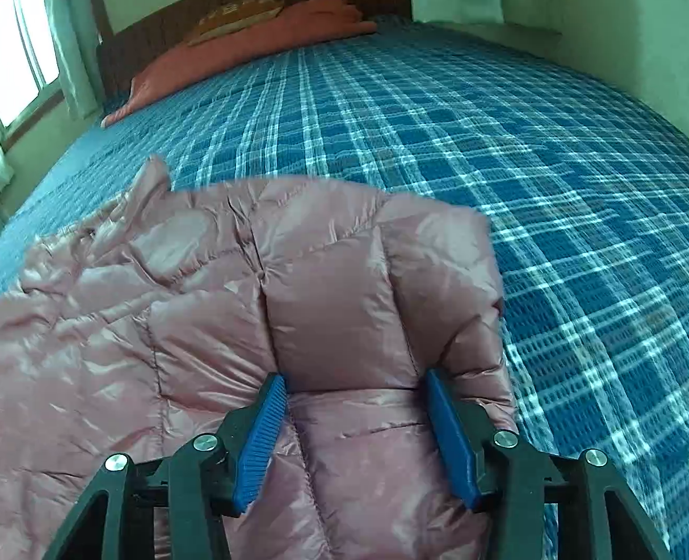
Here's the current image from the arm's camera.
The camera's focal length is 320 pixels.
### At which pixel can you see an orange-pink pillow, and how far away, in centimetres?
(246, 53), 79.0 centimeters

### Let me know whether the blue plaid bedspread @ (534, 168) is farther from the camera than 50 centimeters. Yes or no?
No.

